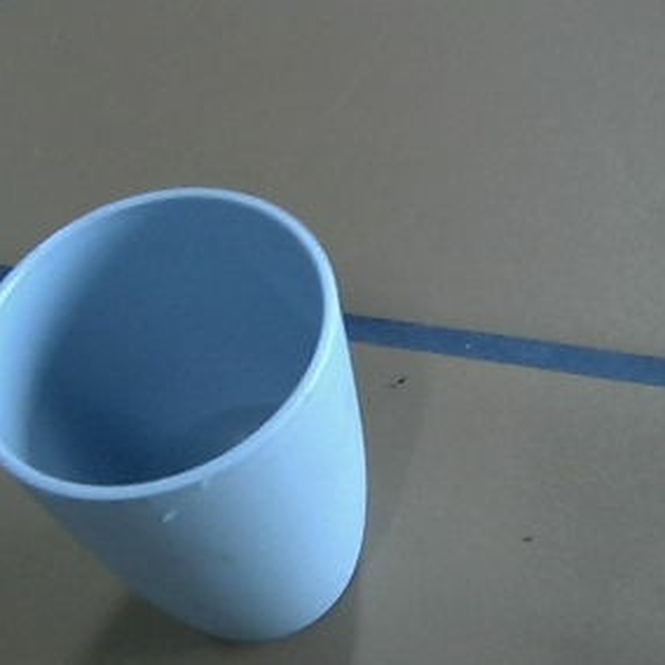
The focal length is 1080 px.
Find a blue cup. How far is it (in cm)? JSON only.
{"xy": [162, 366], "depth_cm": 28.1}
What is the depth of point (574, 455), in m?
0.310
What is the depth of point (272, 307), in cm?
26.4
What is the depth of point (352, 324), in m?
0.350
